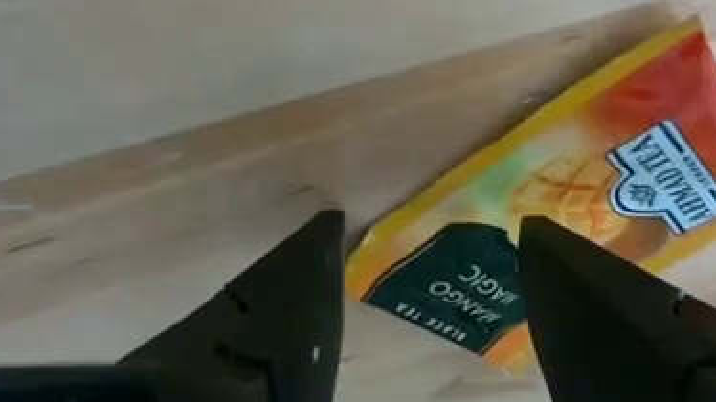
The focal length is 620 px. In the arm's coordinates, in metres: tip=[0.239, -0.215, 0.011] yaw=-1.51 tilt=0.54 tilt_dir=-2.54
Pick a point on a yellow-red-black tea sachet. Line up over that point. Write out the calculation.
Yellow-red-black tea sachet: pixel (586, 196)
Spot straight below the gripper: (427, 217)
Error right in the picture ≈ 0.029 m
Error up in the picture ≈ 0.002 m
Picture right, in the arm's axes = (cos(yaw), sin(yaw)) = (cos(-1.51), sin(-1.51)) = (0.061, -0.998)
Picture up, in the arm's axes = (-sin(yaw), cos(yaw)) = (0.998, 0.061)
Move = error right × picture right + error up × picture up = 0.029 × (0.061, -0.998) + 0.002 × (0.998, 0.061) = (0.004, -0.029) m
Goal = tip + move = (0.239, -0.215) + (0.004, -0.029) = (0.243, -0.244) m
Distance to move = √(0.004² + (-0.029)²) = 0.029 m
Lined up already (within 0.02 m)? 0.029 ≥ 0.02, so no
